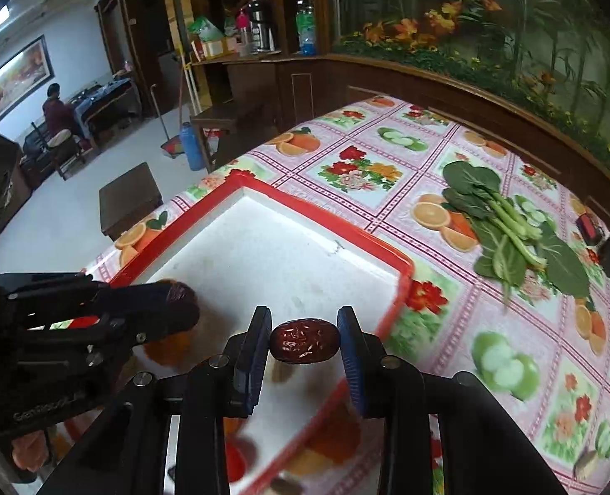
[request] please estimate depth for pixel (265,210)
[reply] It's about 26.4 cm away.
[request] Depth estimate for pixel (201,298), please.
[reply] Around 20.3 cm.
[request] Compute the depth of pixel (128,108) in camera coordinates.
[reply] I'd say 264.1 cm.
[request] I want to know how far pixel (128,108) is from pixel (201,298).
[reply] It's about 403.0 cm.
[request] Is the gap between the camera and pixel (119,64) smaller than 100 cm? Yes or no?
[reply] no
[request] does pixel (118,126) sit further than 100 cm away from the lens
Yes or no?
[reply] yes
